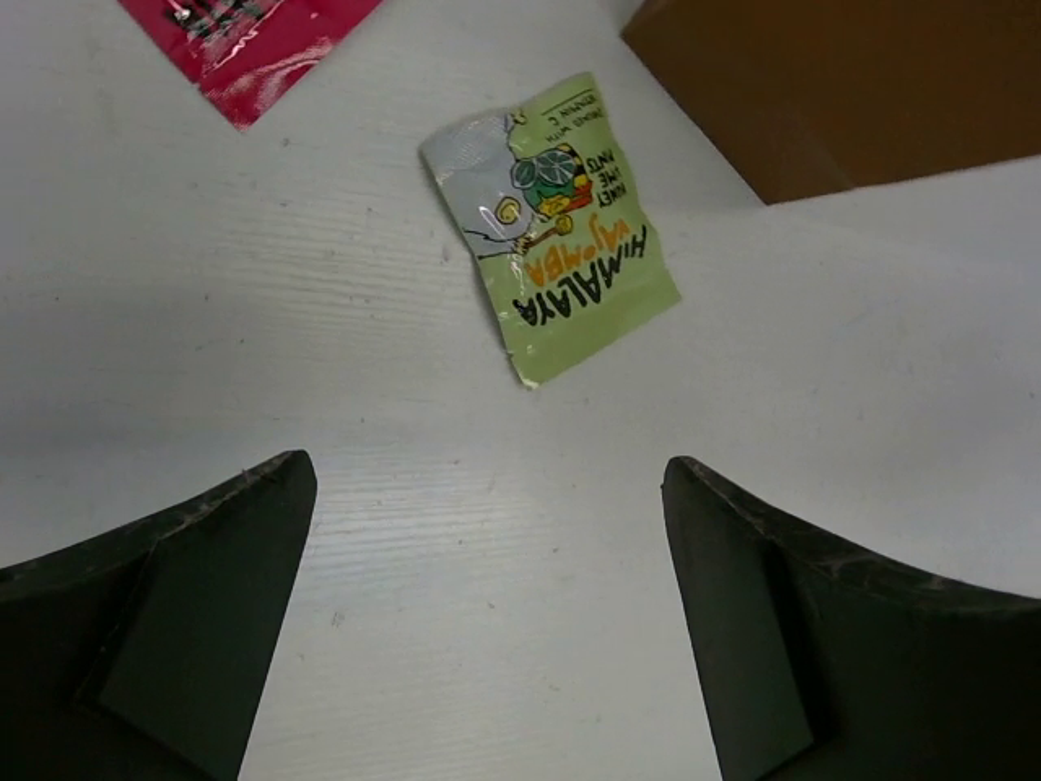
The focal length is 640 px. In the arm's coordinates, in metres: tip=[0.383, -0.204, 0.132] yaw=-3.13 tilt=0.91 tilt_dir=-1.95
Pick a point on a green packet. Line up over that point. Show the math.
Green packet: at (532, 178)
Going straight down, the gripper lands at: (371, 422)
Offset right in the image ≈ 0.061 m
Offset up in the image ≈ 0.096 m
Image right, in the arm's axes = (cos(yaw), sin(yaw)) = (cos(-3.13), sin(-3.13)) = (-1.000, -0.012)
Image up, in the arm's axes = (-sin(yaw), cos(yaw)) = (0.012, -1.000)
Move = offset right × image right + offset up × image up = 0.061 × (-1.000, -0.012) + 0.096 × (0.012, -1.000) = (-0.060, -0.097) m
New position = tip + move = (0.383, -0.204) + (-0.060, -0.097) = (0.323, -0.301) m
Length of the move = √((-0.060)² + (-0.097)²) = 0.114 m
Lined up to begin with (within 0.02 m)? 0.114 ≥ 0.02, so no
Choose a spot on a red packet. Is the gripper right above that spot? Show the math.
Red packet: at (244, 49)
Going straight down, the gripper lands at: (371, 422)
Offset right in the image ≈ -0.045 m
Offset up in the image ≈ 0.129 m
Image right, in the arm's axes = (cos(yaw), sin(yaw)) = (cos(-3.13), sin(-3.13)) = (-1.000, -0.012)
Image up, in the arm's axes = (-sin(yaw), cos(yaw)) = (0.012, -1.000)
Move = offset right × image right + offset up × image up = -0.045 × (-1.000, -0.012) + 0.129 × (0.012, -1.000) = (0.047, -0.128) m
New position = tip + move = (0.383, -0.204) + (0.047, -0.128) = (0.430, -0.332) m
Length of the move = √(0.047² + (-0.128)²) = 0.136 m
Lined up (within 0.02 m)? 0.136 ≥ 0.02, so no
